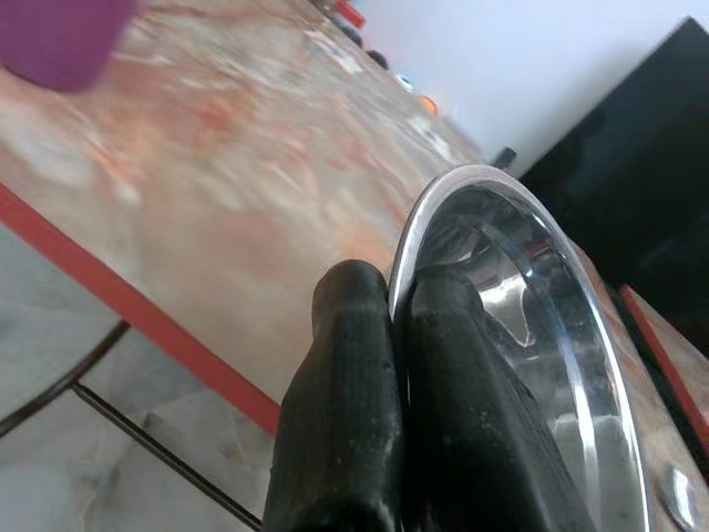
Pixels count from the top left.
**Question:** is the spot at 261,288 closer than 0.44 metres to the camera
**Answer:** Yes

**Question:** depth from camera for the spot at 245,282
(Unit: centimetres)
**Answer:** Around 22.7 centimetres

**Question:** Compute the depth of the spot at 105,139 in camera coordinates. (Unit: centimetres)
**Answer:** Around 22.8 centimetres

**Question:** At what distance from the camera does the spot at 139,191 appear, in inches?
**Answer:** Around 8.6 inches

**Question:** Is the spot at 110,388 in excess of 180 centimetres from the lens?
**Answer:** No

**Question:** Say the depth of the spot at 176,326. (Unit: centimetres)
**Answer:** Around 18.4 centimetres

